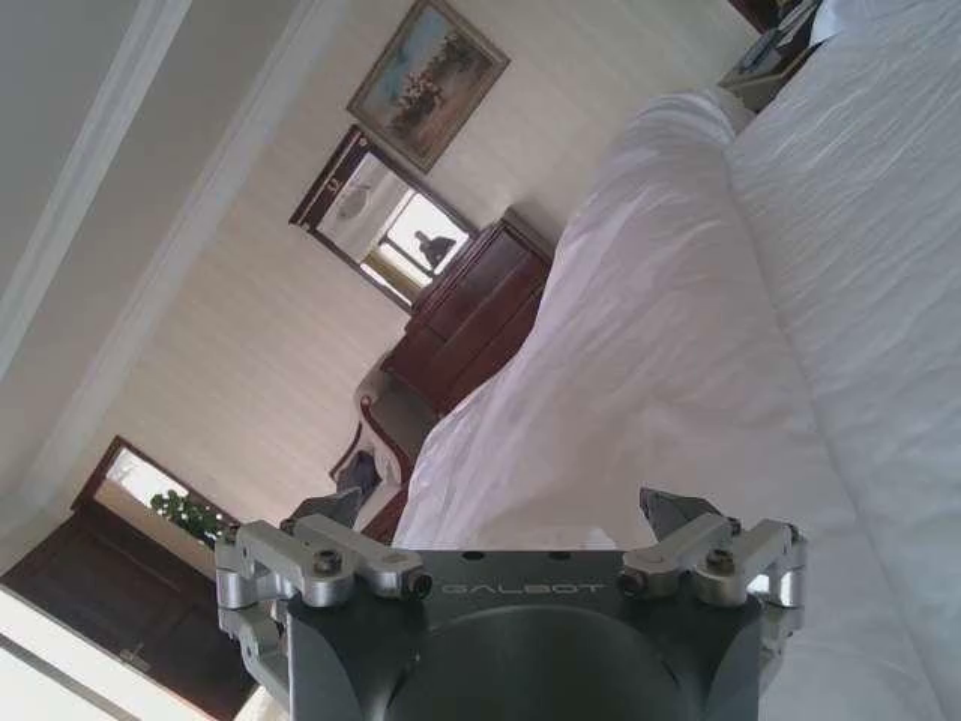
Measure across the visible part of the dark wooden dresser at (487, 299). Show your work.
True size ≈ 116.4 cm
Endpoints: (411, 387), (541, 239)
Size in pixels = √((541 - 411)² + (387 - 239)²) = 197 px
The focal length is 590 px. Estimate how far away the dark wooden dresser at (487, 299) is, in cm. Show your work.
Distance = focal length · true size / size in pixels = 590 · 116.4 / 197 = 348.6 cm
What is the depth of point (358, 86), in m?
3.446
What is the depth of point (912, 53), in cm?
102.5
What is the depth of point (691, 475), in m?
0.496
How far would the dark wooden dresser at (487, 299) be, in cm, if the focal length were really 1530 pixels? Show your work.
Distance = focal length · true size / size in pixels = 1530 · 116.4 / 197 = 904.0 cm
